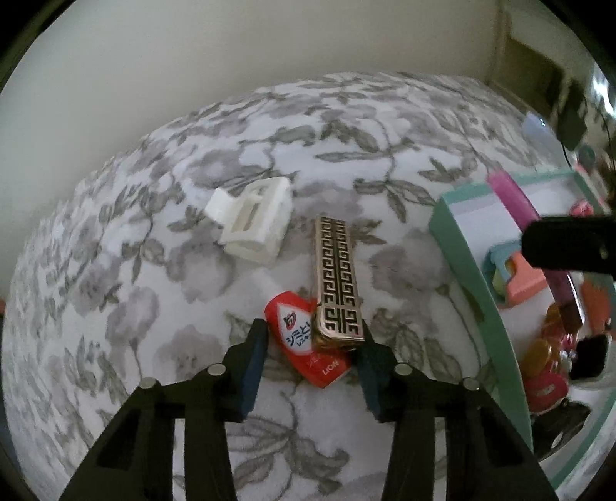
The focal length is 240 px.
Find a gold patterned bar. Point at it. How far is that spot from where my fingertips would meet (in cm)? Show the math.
Where the fingertips would meet: pixel (306, 326), depth: about 13.1 cm
Gold patterned bar: pixel (337, 326), depth: about 9.9 cm
Ahead = object depth - fingertip depth = 9.9 - 13.1 = -3.2 cm
Right of the fingertips: about 1.3 cm
Down from the fingertips: about -0.8 cm
Straight-line distance = sqrt(ahead^2 + right^2 + down^2) = sqrt((-3.2)^2 + 1.3^2 + (-0.8)^2) = 3.5 cm
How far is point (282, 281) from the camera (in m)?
0.14
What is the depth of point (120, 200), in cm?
21.5
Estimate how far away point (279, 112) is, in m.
0.24
